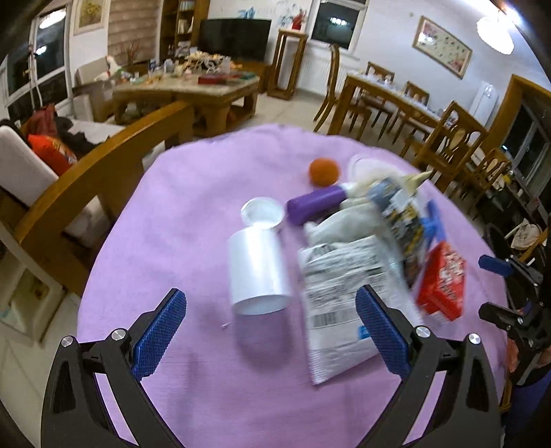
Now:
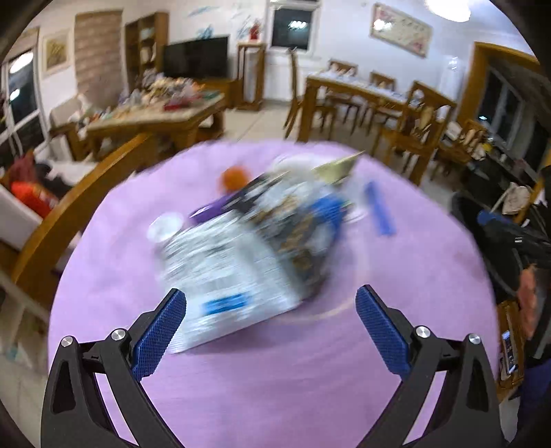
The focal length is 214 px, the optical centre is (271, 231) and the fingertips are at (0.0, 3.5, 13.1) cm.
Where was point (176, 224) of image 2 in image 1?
[274, 209]
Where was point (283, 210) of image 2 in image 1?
[408, 216]
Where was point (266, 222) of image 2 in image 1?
[398, 223]
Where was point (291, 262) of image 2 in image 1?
[404, 265]
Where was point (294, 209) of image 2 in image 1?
[413, 217]
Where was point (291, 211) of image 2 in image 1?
[412, 219]
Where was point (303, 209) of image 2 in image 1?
[416, 222]
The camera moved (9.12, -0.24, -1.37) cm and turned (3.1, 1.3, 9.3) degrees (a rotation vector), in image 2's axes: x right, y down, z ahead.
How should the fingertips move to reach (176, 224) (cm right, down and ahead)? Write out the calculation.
Same point in image 1: (274, 209)
Lens distortion: too large to triangulate
Depth by eye ≈ 21.7 cm
Right of the camera ≈ -10.4 cm
Down from the camera ≈ -0.8 cm
From the fingertips = (right, down, depth) − fingertips = (-10.4, -0.8, 21.7) − (0.0, 3.5, 13.1) = (-10.4, -4.3, 8.6) cm
If I closed now, would that point be between the fingertips? no
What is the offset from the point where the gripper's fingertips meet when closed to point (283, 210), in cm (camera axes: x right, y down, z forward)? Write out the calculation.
Same point in image 1: (408, 216)
Lens distortion: too large to triangulate
Depth by eye ≈ 16.1 cm
Right of the camera = (x − centre x) × depth ÷ focal length = (283 − 271) × 16.1 ÷ 214 = 0.9 cm
Down from the camera = (y − centre y) × depth ÷ focal length = (210 − 231) × 16.1 ÷ 214 = -1.6 cm
From the fingertips = (right, down, depth) − fingertips = (0.9, -1.6, 16.1) − (0.0, 3.5, 13.1) = (0.9, -5.1, 3.0) cm
If I closed now, would that point be between the fingertips? no
